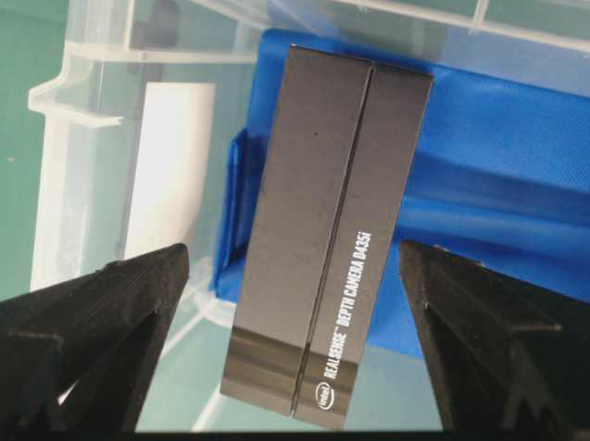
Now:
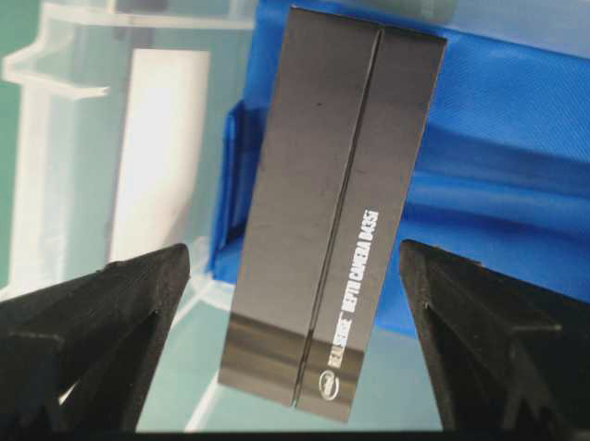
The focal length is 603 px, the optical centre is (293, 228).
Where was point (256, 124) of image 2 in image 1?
[258, 150]
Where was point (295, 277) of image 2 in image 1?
[293, 294]
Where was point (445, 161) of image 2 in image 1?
[437, 186]
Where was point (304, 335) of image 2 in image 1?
[301, 347]
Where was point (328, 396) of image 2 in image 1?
[324, 406]
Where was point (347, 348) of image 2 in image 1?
[342, 360]
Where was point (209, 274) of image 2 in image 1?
[212, 292]
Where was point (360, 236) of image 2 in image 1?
[354, 255]
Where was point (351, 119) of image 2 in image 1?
[345, 147]
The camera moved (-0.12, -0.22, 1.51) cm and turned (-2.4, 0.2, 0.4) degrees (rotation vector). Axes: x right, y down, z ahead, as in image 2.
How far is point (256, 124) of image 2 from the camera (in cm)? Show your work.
In image 1: (258, 150)
Lens distortion: small
With the camera's turn undone = (258, 150) rotated by (2.4, -0.2, -0.4) degrees = (255, 124)
Parallax in x = 255 - 256 = -1 px, too small to triangulate
Depth ≈ 26.6 cm
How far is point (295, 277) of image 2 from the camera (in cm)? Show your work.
In image 1: (293, 294)
Lens distortion: small
With the camera's turn undone = (293, 294) rotated by (2.4, -0.2, -0.4) degrees = (291, 269)
Parallax in y = 269 - 277 = -8 px, too small to triangulate
Depth ≈ 21.4 cm
